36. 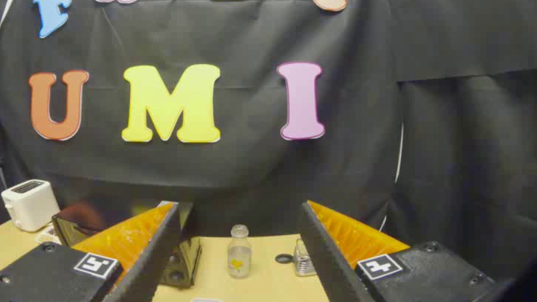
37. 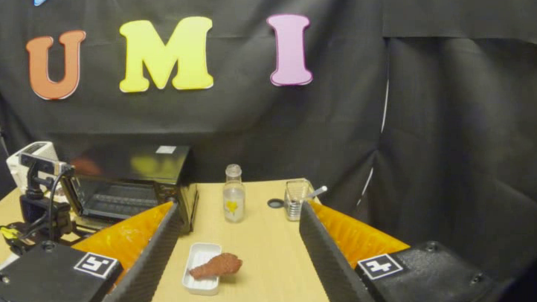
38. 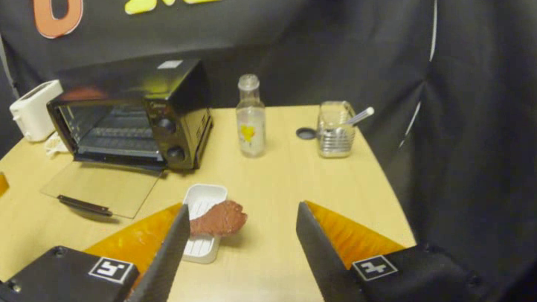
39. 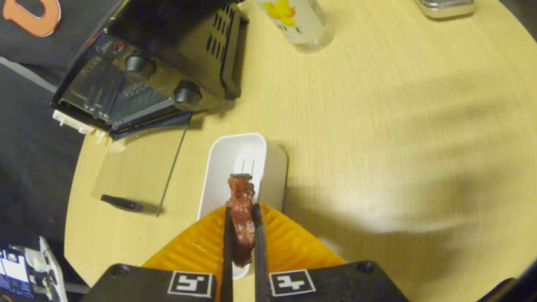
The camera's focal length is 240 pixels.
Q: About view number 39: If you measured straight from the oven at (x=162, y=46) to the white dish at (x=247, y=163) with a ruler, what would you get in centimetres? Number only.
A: 16.0
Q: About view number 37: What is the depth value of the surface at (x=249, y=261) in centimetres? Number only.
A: 50.3
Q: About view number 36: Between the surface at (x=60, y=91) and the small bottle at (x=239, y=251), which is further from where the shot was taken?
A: surface at (x=60, y=91)
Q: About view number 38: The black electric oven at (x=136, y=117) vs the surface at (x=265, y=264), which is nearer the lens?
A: surface at (x=265, y=264)
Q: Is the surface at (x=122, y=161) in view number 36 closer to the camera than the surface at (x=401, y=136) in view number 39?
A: no
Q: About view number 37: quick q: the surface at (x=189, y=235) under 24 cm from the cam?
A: no
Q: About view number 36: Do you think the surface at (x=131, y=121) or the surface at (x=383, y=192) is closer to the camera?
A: surface at (x=131, y=121)
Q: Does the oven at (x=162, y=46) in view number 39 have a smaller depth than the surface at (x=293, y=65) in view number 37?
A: yes
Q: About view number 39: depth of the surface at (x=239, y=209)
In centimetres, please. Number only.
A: 12.8
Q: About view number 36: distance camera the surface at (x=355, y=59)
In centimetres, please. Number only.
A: 82.5
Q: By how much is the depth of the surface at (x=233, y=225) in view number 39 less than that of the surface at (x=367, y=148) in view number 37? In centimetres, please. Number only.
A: 89.0
